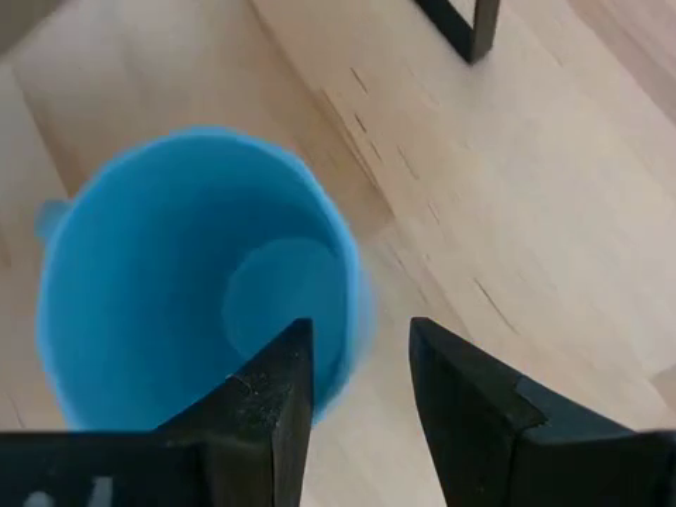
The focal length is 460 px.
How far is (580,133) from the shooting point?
19.5cm

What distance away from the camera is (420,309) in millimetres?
195

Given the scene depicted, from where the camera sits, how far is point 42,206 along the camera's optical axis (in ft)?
0.799

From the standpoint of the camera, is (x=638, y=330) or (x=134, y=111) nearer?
(x=638, y=330)

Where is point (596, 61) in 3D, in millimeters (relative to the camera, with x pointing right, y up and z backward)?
(112, 83, -199)

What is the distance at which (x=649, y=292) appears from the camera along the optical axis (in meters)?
0.179

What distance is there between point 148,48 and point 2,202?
120 millimetres

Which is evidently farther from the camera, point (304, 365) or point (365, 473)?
point (365, 473)

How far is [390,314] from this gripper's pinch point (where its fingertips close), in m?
0.089

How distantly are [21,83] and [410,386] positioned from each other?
0.278 m

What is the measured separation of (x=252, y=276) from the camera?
20.4cm

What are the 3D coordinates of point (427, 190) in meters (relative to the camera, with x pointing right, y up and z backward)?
(0.039, 0.028, -0.203)

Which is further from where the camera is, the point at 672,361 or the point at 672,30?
the point at 672,30

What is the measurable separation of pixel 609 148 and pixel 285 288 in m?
0.148

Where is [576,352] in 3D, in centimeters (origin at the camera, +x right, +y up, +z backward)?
(9.4, -3.9, -18.0)

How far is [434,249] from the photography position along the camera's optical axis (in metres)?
0.198

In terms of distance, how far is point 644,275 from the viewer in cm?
18.0

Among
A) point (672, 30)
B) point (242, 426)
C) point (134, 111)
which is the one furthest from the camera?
point (134, 111)

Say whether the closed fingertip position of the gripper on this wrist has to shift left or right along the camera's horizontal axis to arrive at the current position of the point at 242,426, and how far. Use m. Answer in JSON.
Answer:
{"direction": "left", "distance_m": 0.019}

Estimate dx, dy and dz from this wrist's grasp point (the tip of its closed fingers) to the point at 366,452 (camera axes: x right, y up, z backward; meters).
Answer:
(0.005, -0.065, -0.081)

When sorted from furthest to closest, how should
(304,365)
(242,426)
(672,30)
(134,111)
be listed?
(134,111), (672,30), (304,365), (242,426)

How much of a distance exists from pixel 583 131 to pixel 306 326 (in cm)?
16.0

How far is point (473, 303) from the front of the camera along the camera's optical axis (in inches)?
7.53

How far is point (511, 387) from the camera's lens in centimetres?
7.0

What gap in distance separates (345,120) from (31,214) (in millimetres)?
180

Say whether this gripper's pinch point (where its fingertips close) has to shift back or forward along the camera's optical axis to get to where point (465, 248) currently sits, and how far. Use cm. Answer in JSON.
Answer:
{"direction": "forward", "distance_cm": 8.6}
